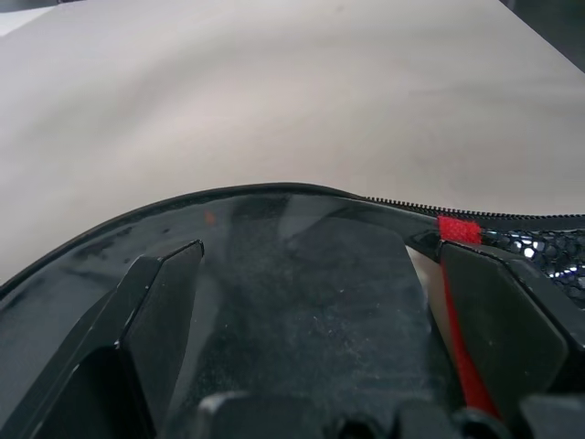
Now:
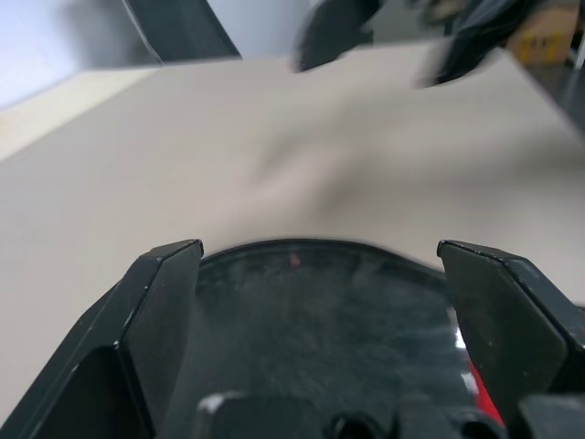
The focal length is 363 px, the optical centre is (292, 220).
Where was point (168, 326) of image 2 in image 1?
on the gripper
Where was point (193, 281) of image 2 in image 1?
on the gripper
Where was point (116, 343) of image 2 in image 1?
on the gripper
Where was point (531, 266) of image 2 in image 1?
on the gripper
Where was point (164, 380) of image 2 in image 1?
on the gripper
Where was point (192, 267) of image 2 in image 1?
on the gripper
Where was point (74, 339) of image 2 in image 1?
on the gripper
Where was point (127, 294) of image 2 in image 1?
on the gripper
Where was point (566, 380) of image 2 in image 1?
on the gripper
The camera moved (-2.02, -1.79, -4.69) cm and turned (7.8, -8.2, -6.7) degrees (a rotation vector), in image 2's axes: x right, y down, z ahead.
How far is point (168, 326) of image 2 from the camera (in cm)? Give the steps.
In image 1: it moves with the camera, so can't triangulate
Estimated depth ≈ 7.5 cm
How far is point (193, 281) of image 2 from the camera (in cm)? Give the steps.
In image 1: it moves with the camera, so can't triangulate
Estimated depth ≈ 9.5 cm
